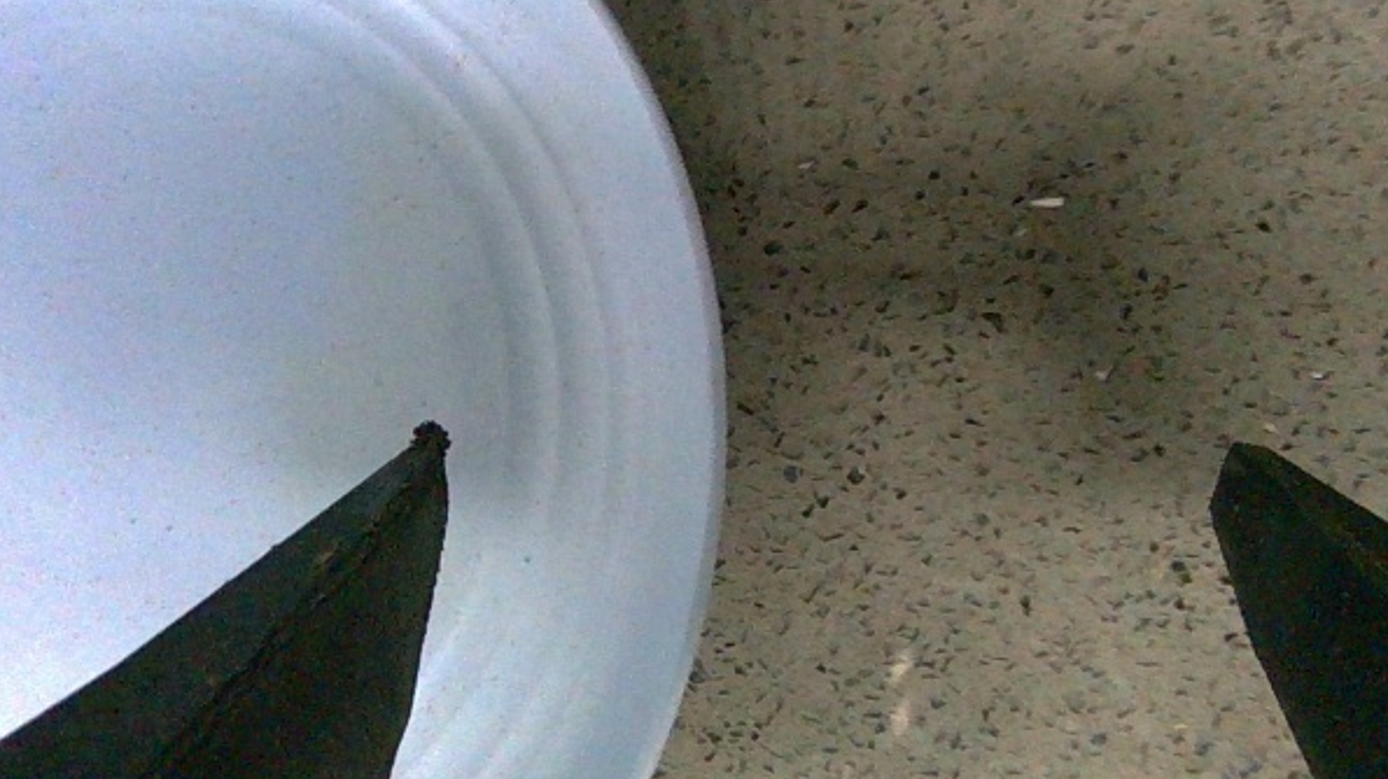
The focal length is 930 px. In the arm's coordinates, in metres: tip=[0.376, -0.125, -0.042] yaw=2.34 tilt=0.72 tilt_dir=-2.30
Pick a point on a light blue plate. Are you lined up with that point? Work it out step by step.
Light blue plate: at (278, 227)
Going straight down, the gripper lands at: (811, 461)
Error right in the image ≈ -0.088 m
Error up in the image ≈ 0.037 m
Image right, in the arm's axes = (cos(yaw), sin(yaw)) = (cos(2.34), sin(2.34)) = (-0.696, 0.718)
Image up, in the arm's axes = (-sin(yaw), cos(yaw)) = (-0.718, -0.696)
Move = error right × image right + error up × image up = -0.088 × (-0.696, 0.718) + 0.037 × (-0.718, -0.696) = (0.035, -0.089) m
New position = tip + move = (0.376, -0.125) + (0.035, -0.089) = (0.411, -0.214) m
Length of the move = √(0.035² + (-0.089)²) = 0.096 m
Lined up (within 0.02 m)? 0.096 ≥ 0.02, so no
